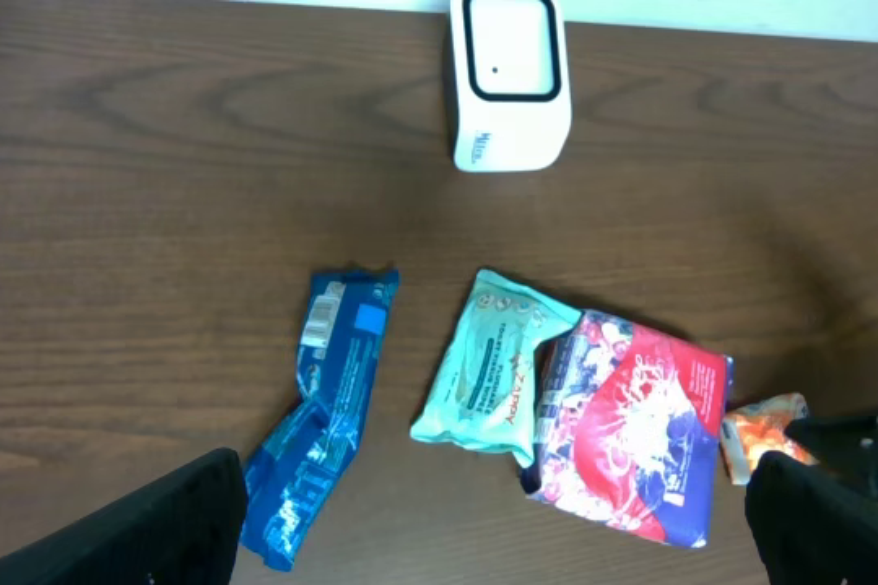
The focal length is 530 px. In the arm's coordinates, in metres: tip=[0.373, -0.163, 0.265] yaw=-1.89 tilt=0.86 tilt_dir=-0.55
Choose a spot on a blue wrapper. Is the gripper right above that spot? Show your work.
Blue wrapper: at (299, 462)
Going straight down, the gripper lands at: (382, 491)
Error right in the image ≈ -0.050 m
Error up in the image ≈ 0.014 m
Image right, in the arm's axes = (cos(yaw), sin(yaw)) = (cos(-1.89), sin(-1.89)) = (-0.314, -0.949)
Image up, in the arm's axes = (-sin(yaw), cos(yaw)) = (0.949, -0.314)
Move = error right × image right + error up × image up = -0.050 × (-0.314, -0.949) + 0.014 × (0.949, -0.314) = (0.029, 0.043) m
Target = tip + move = (0.373, -0.163) + (0.029, 0.043) = (0.402, -0.120) m
Distance to move = √(0.029² + 0.043²) = 0.052 m
Lined up (within 0.02 m)? 0.052 ≥ 0.02, so no
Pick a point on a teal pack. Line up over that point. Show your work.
Teal pack: at (477, 416)
Going straight down, the gripper lands at: (382, 491)
Error right in the image ≈ 0.053 m
Error up in the image ≈ 0.045 m
Image right, in the arm's axes = (cos(yaw), sin(yaw)) = (cos(-1.89), sin(-1.89)) = (-0.314, -0.949)
Image up, in the arm's axes = (-sin(yaw), cos(yaw)) = (0.949, -0.314)
Move = error right × image right + error up × image up = 0.053 × (-0.314, -0.949) + 0.045 × (0.949, -0.314) = (0.026, -0.064) m
Target = tip + move = (0.373, -0.163) + (0.026, -0.064) = (0.399, -0.227) m
Distance to move = √(0.026² + (-0.064)²) = 0.069 m
Lined up before moving (within 0.02 m)? 0.069 ≥ 0.02, so no
